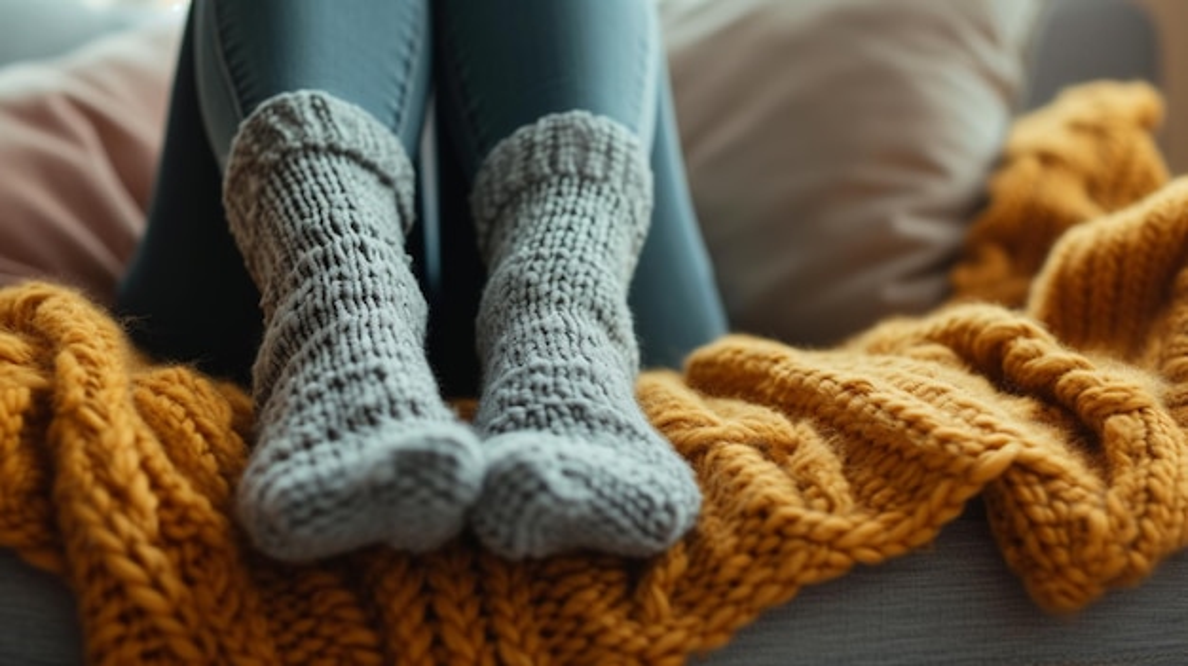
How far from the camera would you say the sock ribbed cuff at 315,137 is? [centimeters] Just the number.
108
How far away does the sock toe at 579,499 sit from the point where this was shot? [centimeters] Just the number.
88
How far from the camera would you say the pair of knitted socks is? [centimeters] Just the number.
94
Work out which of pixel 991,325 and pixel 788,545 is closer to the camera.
pixel 788,545
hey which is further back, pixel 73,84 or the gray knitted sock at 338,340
pixel 73,84
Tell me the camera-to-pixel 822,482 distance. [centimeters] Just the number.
98
